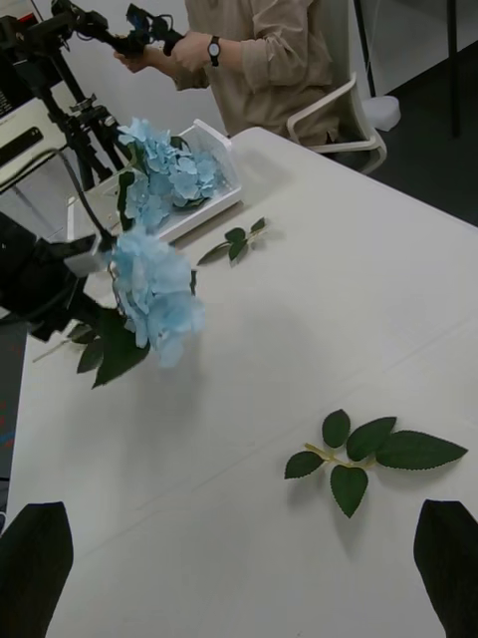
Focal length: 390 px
Depth estimate for point (377, 97), please. Report lengths in m. Point (377, 97) sits about 2.51 m away.
Tell me how far into the scene point (126, 499) sits, measured from the camera. Report lengths in m. It's about 0.45 m away.
Point (119, 74) or point (273, 296): which one is nearer the camera? Pretty sure it's point (273, 296).
Camera distance of point (93, 88), in m? The depth is 2.04 m.
